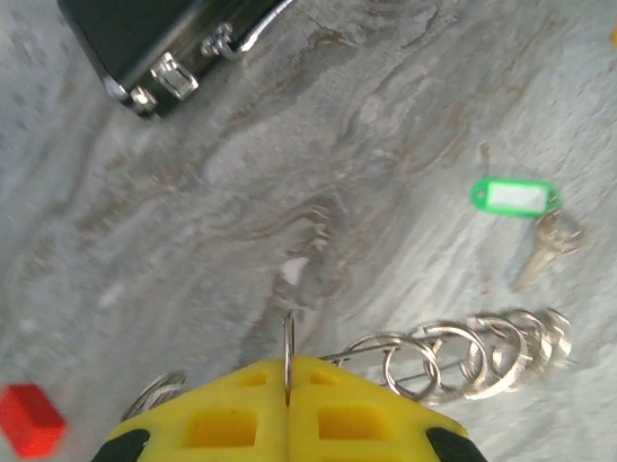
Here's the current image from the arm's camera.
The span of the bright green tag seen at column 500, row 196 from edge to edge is 1 inch.
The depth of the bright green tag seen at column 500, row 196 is 11 inches.
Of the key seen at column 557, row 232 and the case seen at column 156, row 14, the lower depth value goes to the key.
